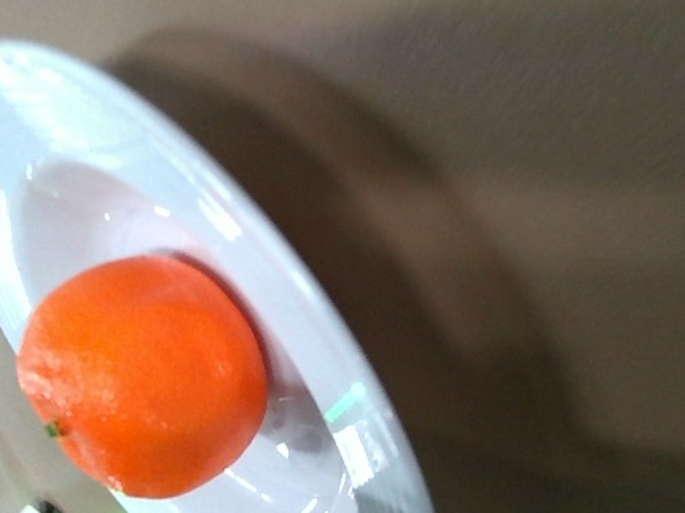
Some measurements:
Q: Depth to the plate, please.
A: 170mm.
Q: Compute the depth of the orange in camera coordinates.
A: 151mm.
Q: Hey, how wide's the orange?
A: 58mm.
